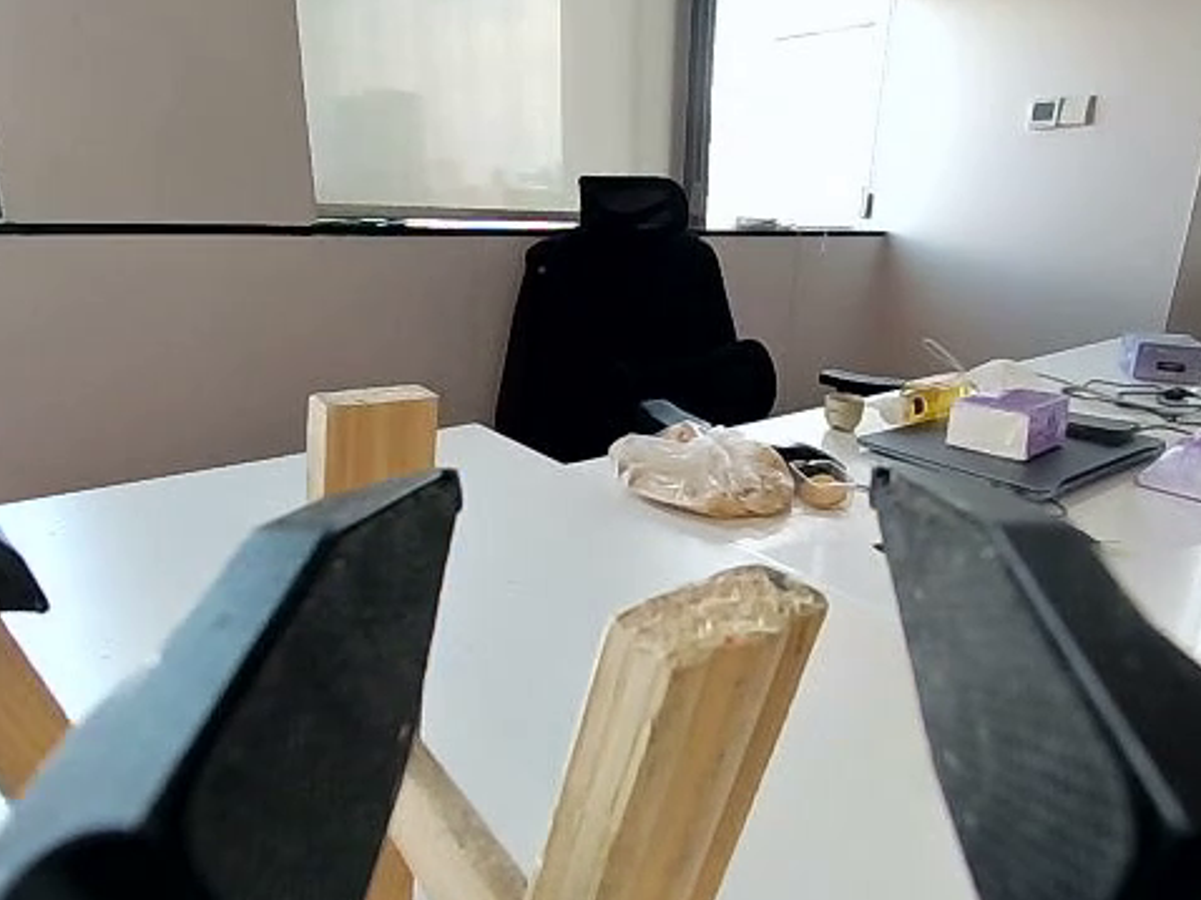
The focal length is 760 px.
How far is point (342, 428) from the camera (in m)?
0.228
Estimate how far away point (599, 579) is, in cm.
60.7
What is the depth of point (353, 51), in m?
1.480
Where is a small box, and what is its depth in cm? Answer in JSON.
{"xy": [1013, 423], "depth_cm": 85.8}
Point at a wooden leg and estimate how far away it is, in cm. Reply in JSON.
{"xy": [699, 667], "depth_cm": 11.4}
